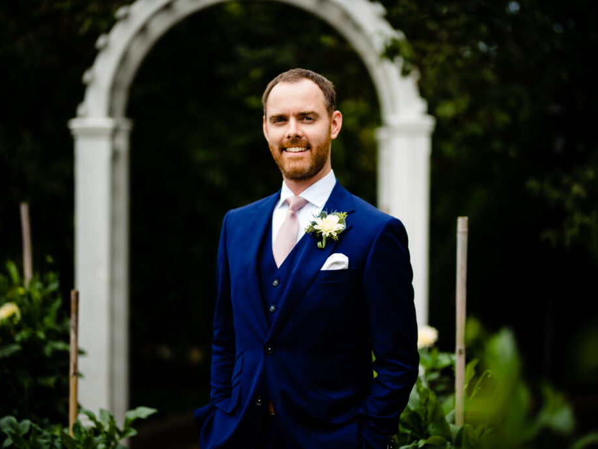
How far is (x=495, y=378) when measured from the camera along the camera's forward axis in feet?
5.44

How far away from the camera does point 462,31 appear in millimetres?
4365

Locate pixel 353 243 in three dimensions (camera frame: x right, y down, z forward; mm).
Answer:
(160, 55, 1823)

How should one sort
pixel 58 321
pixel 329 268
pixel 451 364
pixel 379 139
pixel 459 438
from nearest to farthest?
pixel 329 268
pixel 459 438
pixel 451 364
pixel 58 321
pixel 379 139

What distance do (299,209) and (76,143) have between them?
247 centimetres

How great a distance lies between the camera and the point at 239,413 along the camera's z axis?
190cm

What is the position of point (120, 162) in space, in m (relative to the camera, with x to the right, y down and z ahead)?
(-1.15, -0.40, 4.03)

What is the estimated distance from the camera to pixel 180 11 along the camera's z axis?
3930 millimetres

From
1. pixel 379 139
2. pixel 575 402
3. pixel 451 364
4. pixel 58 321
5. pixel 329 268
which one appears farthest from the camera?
pixel 575 402

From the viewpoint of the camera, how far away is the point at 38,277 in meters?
3.34

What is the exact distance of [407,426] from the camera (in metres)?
2.36

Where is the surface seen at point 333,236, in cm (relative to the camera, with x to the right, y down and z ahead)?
(10, 3, 181)

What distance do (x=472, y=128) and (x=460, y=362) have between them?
332 centimetres

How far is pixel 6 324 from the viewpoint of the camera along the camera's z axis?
3055 mm

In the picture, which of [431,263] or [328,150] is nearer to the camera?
[328,150]

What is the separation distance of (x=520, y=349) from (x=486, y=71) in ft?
9.13

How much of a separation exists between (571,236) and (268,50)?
3.08 m

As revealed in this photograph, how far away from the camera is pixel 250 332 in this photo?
1889 millimetres

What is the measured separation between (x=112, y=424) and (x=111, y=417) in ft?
0.10

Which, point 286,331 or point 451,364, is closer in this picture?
point 286,331

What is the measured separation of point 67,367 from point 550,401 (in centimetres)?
245

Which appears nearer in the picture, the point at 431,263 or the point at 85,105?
the point at 85,105

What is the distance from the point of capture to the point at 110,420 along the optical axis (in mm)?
2520
